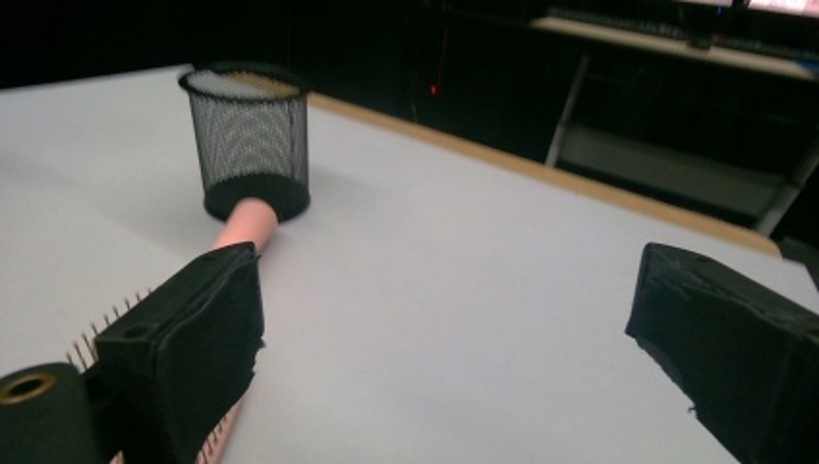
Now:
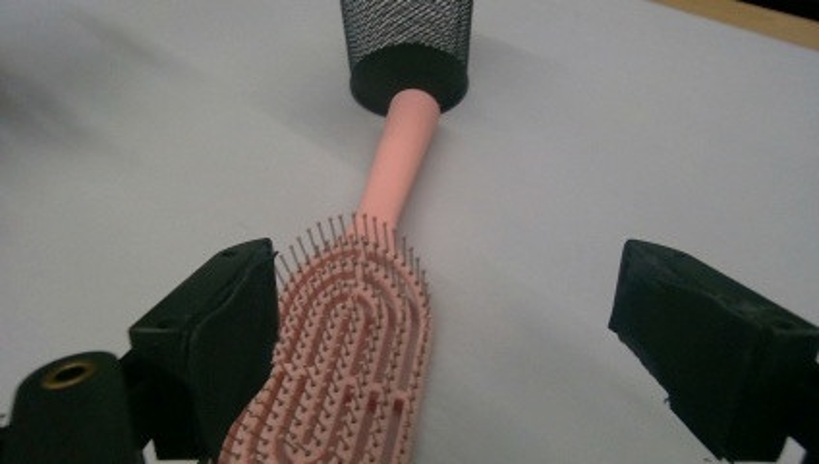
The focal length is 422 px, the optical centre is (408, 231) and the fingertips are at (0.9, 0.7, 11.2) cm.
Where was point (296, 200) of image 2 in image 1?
[127, 291]
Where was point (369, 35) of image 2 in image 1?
[220, 159]
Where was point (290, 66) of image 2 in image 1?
[149, 186]
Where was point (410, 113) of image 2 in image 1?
[248, 217]
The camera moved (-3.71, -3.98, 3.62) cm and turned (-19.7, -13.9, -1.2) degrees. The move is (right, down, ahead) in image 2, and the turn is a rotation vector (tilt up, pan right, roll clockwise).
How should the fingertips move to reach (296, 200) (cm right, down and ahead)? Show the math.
Same point in image 1: (127, 291)
Lens distortion: small
Without the rotation = (127, 291) rotated by (19.7, 13.9, 1.2) degrees = (255, 141)
Parallax in y = 141 - 200 = -59 px
Pixels from centre = 141 - 231 = -90 px
Depth = (focal length * move down - pixels from centre * move ahead) / parallax = (422 * (-3.98) - (-90) * 3.62) / (-59) = (-1679.56 - (-325.8)) / (-59) = -1353.76 / (-59) = 22.9 cm
Right of the camera = (x - centre x) * depth / focal length = (296 - 408) * 22.9 / 422 = -6.1 cm
Down from the camera = (y - centre y) * depth / focal length = (200 - 231) * 22.9 / 422 = -1.7 cm
From the fingertips = (right, down, depth) - fingertips = (-6.1, -1.7, 22.9) - (0.9, 0.7, 11.2) = (-7.0, -2.4, 11.7) cm
Between the fingers? no
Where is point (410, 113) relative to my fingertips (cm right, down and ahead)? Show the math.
Same point in image 1: (248, 217)
Lens distortion: small
Without the rotation = (248, 217) rotated by (19.7, 13.9, 1.2) degrees = (353, 66)
Parallax in x = 353 - 410 = -57 px
Pixels from centre = 353 - 408 = -55 px
Depth = (focal length * move right - pixels from centre * move ahead) / parallax = (422 * (-3.71) - (-55) * 3.62) / (-57) = (-1565.62 - (-199.1)) / (-57) = -1366.52 / (-57) = 24.0 cm
Right of the camera = (x - centre x) * depth / focal length = (410 - 408) * 24.0 / 422 = 0.1 cm
Down from the camera = (y - centre y) * depth / focal length = (113 - 231) * 24.0 / 422 = -6.7 cm
From the fingertips = (right, down, depth) - fingertips = (0.1, -6.7, 24.0) - (0.9, 0.7, 11.2) = (-0.8, -7.4, 12.8) cm
Between the fingers? no
